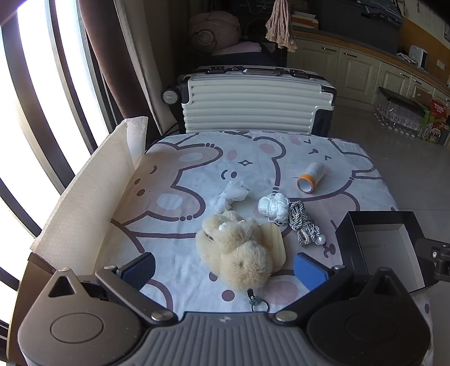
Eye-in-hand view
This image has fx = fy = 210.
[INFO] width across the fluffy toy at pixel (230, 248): 95 mm
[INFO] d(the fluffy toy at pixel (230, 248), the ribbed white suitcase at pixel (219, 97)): 461 mm
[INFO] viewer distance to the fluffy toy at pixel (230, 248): 307 mm
